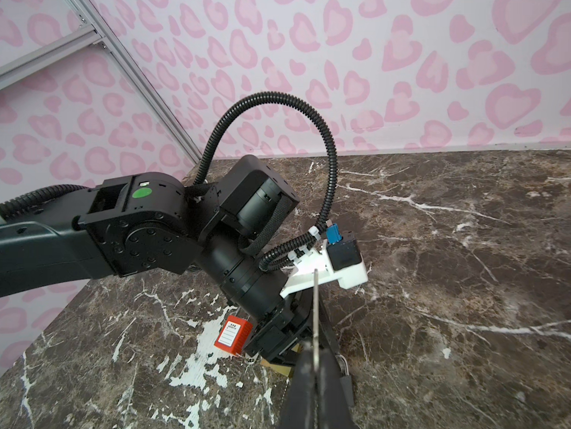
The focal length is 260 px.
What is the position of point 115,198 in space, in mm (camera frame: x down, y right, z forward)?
(-12, -143, 235)

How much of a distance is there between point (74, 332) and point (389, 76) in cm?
81.3

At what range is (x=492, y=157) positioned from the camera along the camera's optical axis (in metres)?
0.402

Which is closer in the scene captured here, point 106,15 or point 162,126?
point 106,15

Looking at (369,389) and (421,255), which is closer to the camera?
(369,389)

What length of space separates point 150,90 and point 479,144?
2.917 feet

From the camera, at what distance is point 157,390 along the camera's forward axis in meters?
0.410

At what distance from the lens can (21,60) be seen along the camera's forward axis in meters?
0.630

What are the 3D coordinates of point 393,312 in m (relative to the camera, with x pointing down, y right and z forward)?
(0.121, 0.144, 0.321)

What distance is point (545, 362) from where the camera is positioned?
22.3cm

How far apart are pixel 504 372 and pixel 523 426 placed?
0.135ft

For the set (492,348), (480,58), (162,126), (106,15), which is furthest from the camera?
(162,126)

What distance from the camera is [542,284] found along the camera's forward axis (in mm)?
263

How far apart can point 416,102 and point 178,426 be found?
62.0cm

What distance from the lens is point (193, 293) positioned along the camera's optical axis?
1.683ft

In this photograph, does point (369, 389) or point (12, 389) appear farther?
point (12, 389)

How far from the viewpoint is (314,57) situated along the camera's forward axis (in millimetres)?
510

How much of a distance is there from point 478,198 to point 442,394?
0.270m

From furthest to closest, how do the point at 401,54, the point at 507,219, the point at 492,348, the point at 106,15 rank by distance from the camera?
the point at 106,15, the point at 401,54, the point at 507,219, the point at 492,348

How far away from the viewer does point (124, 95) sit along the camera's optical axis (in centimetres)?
80.8

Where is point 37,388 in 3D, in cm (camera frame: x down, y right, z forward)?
(31.0, -46.8, 53.8)

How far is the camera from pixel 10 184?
659mm

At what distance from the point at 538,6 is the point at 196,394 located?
2.229ft
